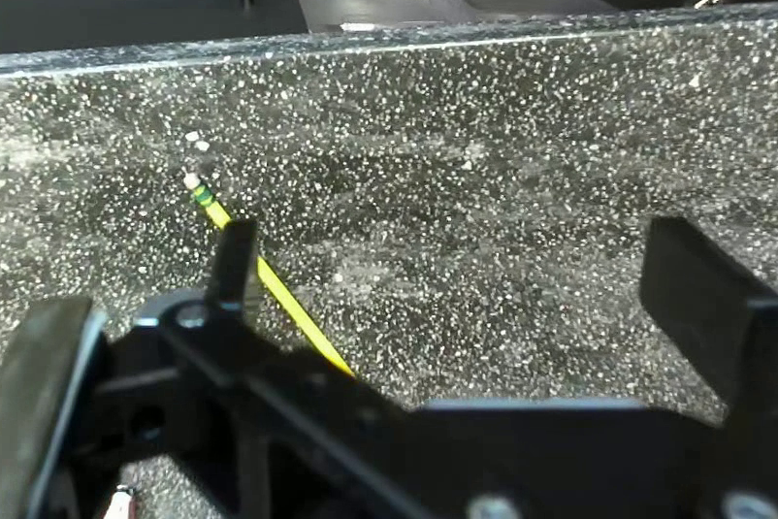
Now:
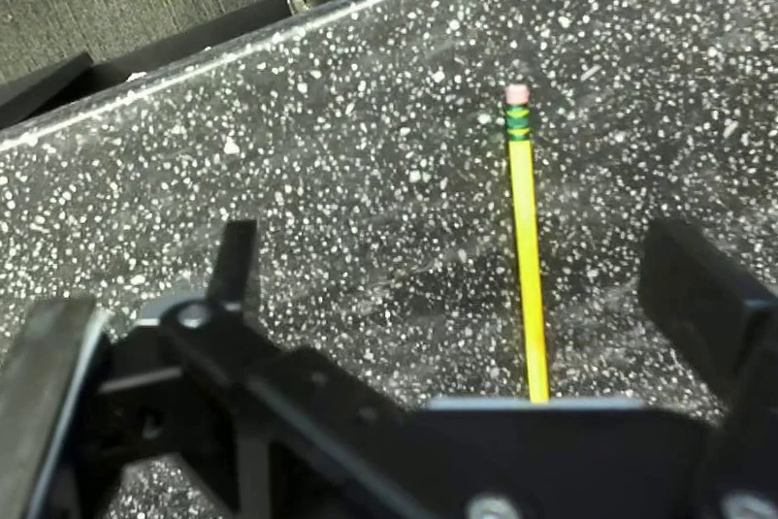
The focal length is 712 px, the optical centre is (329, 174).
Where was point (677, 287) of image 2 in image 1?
on the gripper
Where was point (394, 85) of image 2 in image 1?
out of view
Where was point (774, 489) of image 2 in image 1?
on the gripper
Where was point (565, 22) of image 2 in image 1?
out of view
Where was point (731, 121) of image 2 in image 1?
out of view
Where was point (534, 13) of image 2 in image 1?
out of view
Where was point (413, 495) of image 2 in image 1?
on the gripper
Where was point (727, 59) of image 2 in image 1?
out of view
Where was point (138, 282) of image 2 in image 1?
[587, 149]
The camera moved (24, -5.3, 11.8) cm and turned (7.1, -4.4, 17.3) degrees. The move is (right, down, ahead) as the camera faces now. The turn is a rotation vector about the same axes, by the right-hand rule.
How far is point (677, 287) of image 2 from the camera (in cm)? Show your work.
In image 1: it moves with the camera, so can't triangulate
Depth by eye: about 14.8 cm
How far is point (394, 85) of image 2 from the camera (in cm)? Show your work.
In image 1: out of view, so can't triangulate
Depth by eye: about 25.8 cm
